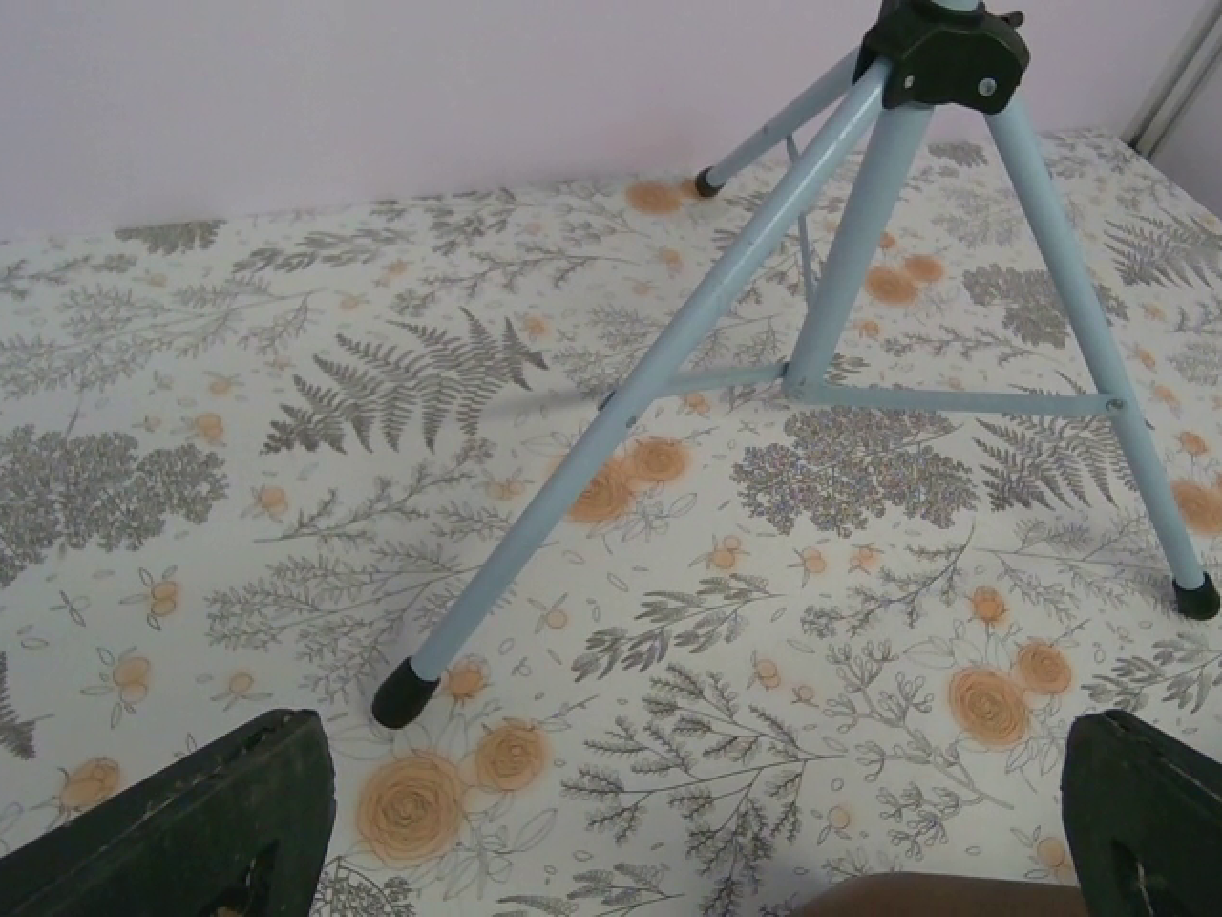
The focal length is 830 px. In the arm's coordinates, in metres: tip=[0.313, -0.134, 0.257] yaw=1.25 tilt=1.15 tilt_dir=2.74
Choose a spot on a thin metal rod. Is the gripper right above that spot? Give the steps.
Thin metal rod: at (858, 109)
Where the gripper would land: below the image
Error right in the image: about 0.062 m
Error up in the image: about 0.238 m
Image right, in the arm's axes = (cos(yaw), sin(yaw)) = (cos(1.25), sin(1.25)) = (0.315, 0.949)
Image up, in the arm's axes = (-sin(yaw), cos(yaw)) = (-0.949, 0.315)
Move = error right * image right + error up * image up = 0.062 * (0.315, 0.949) + 0.238 * (-0.949, 0.315) = (-0.206, 0.134) m
Target = tip + move = (0.313, -0.134) + (-0.206, 0.134) = (0.107, 0.000) m
Distance to move = sqrt((-0.206)^2 + 0.134^2) = 0.246 m
Lined up (within 0.02 m)? 0.246 >= 0.02, so no
